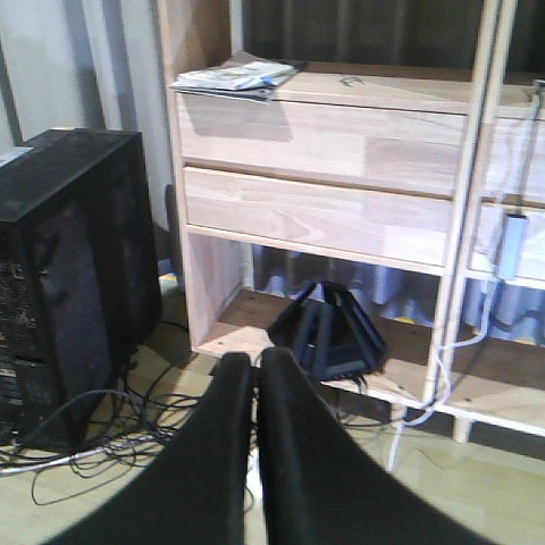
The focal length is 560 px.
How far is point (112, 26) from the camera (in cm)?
152.9
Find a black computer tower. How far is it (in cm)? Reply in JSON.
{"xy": [33, 246], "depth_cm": 105.1}
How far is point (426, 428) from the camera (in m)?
1.34
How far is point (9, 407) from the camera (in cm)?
124.3
